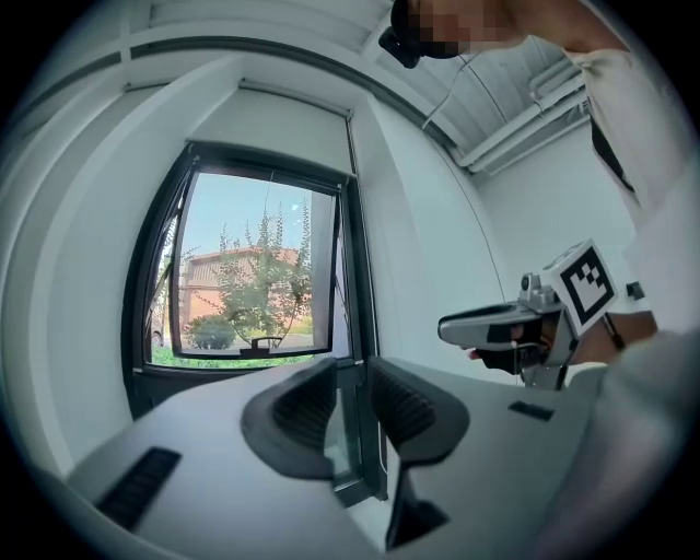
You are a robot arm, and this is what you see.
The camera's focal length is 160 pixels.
In terms of distance from the camera, does the surface at 473,337 exceed the surface at 224,376? Answer yes or no.
Answer: No
In terms of distance from the camera, does the surface at 376,394 exceed the surface at 440,141? Answer yes or no.
Answer: No
In terms of distance from the camera, does the surface at 238,223 exceed the surface at 405,380? Answer yes or no.
Answer: Yes
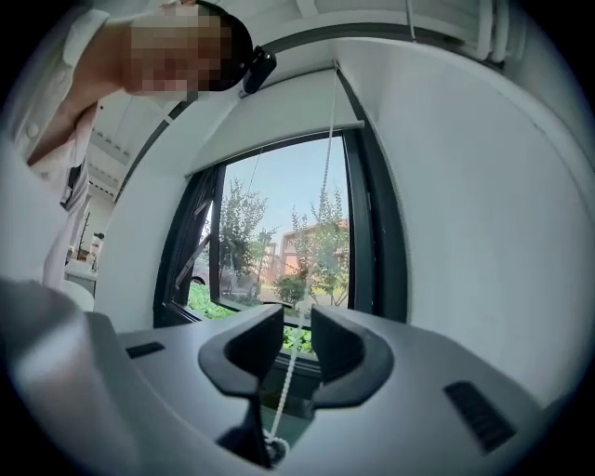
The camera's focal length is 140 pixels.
In terms of distance from the camera, does the surface at 358,172 exceed the surface at 265,177? Answer yes or no.
Answer: No
In terms of distance from the camera, does the surface at 367,233 exceed the white blind at 278,112? Answer yes or no.
Answer: No
